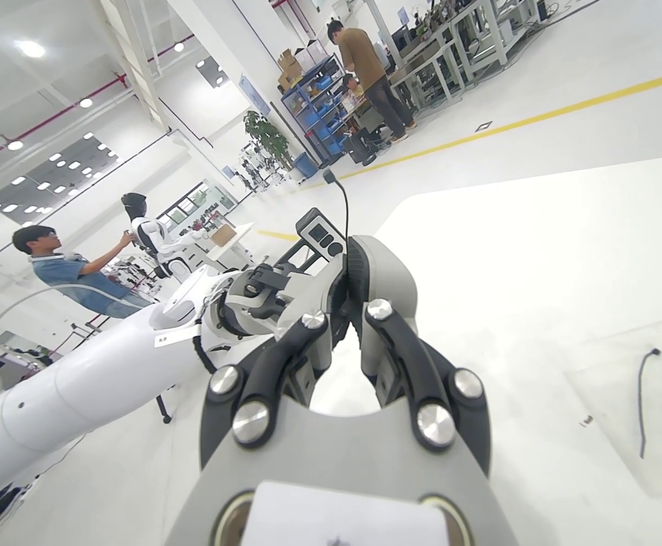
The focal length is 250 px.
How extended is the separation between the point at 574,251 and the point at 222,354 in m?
2.501

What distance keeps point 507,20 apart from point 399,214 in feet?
12.746

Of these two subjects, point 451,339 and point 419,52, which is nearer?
point 451,339

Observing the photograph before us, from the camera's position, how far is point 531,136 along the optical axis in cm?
156.5

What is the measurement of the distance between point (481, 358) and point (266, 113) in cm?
513.6

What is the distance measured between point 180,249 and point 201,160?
4.357m

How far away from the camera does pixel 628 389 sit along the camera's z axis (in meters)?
0.201

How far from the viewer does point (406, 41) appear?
125.61 inches

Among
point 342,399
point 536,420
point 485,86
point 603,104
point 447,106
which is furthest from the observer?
point 447,106

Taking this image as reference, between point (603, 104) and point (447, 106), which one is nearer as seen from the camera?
point (603, 104)

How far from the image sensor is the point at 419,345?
78 millimetres

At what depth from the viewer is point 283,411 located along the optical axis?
6.8cm

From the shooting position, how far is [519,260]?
337 millimetres

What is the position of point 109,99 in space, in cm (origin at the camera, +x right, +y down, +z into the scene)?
(-472.5, -375.3, 518.1)

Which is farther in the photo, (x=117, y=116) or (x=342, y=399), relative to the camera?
(x=117, y=116)

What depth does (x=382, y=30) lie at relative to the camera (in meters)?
3.045

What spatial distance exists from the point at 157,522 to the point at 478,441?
6.887 feet

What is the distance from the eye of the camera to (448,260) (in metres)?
0.426

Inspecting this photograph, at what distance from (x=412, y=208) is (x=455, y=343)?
1.328 feet

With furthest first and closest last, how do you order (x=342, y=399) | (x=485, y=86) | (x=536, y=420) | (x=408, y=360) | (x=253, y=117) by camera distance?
(x=253, y=117)
(x=485, y=86)
(x=342, y=399)
(x=536, y=420)
(x=408, y=360)

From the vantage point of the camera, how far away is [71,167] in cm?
512.9

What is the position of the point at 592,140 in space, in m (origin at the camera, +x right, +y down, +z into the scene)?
(1.471, -0.743, 1.207)

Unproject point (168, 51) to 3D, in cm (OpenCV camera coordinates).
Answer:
(-346.0, -475.5, 500.6)
